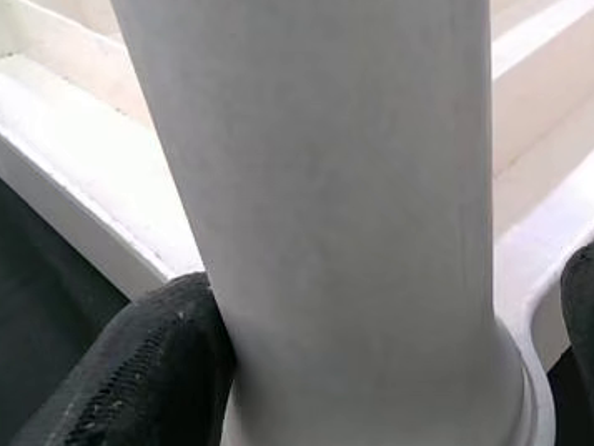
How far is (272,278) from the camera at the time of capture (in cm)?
7.2

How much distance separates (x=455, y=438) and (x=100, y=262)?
0.428 ft

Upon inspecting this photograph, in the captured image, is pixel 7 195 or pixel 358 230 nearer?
pixel 358 230

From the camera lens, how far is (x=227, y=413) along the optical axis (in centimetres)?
9.8

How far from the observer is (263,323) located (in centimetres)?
7.8

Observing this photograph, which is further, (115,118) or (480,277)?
(115,118)

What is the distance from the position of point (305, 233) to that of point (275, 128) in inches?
0.45

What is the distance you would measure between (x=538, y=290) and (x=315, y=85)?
69mm

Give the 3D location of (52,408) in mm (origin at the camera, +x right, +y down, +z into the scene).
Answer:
(-24, 18, 68)

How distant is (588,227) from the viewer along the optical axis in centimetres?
12.4

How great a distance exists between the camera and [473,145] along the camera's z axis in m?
0.069

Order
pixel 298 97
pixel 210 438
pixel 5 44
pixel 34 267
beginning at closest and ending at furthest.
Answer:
1. pixel 298 97
2. pixel 210 438
3. pixel 34 267
4. pixel 5 44

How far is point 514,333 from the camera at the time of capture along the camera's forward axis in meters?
0.106

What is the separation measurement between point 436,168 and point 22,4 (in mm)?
301

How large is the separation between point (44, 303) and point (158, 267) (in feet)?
0.242

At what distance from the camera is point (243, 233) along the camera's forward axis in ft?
0.232

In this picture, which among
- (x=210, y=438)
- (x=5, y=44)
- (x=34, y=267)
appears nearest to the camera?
(x=210, y=438)

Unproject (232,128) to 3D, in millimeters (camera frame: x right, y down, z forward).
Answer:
(-6, -9, 64)

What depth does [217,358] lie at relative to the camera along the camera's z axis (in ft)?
0.279

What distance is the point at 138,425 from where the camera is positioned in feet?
0.217

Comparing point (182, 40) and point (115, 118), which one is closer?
point (182, 40)

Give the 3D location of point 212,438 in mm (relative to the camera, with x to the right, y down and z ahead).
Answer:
(-10, 27, 85)

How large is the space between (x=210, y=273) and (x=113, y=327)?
0.042 ft
